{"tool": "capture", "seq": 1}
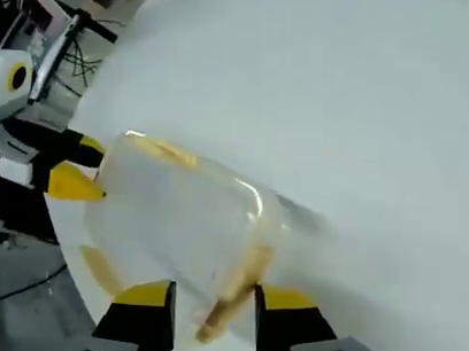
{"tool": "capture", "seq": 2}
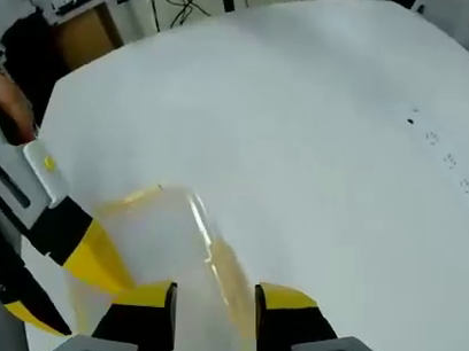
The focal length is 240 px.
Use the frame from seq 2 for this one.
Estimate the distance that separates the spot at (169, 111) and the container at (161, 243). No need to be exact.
Around 0.19 m, point to point.

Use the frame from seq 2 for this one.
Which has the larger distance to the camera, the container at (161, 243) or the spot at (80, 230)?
The container at (161, 243) is more distant.

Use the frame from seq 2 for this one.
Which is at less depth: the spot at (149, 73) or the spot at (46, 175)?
The spot at (46, 175) is the nearer one.

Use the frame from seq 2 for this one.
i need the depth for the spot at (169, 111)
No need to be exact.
Close to 0.33 m.

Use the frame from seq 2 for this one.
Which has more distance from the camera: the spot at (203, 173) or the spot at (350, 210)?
Looks like the spot at (203, 173).

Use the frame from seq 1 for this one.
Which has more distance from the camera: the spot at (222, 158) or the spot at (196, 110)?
It would be the spot at (196, 110).

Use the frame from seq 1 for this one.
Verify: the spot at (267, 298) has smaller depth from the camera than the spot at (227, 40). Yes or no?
Yes

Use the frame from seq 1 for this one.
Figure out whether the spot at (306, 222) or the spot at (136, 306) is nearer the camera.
The spot at (136, 306) is in front.

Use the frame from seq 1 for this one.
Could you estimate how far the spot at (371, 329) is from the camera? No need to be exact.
About 0.12 m from the camera.

